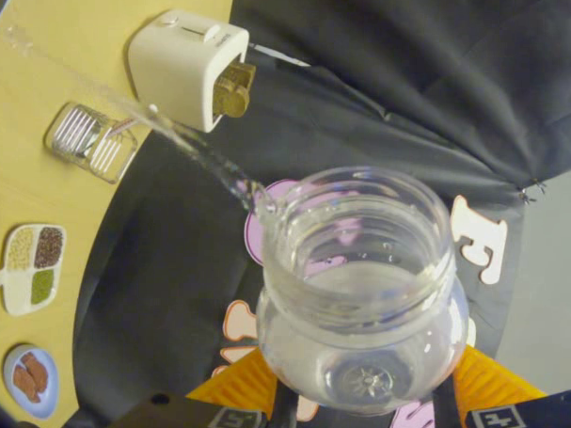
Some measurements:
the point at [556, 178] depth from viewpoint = 1019mm
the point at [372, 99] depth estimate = 1000mm
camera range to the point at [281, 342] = 99mm
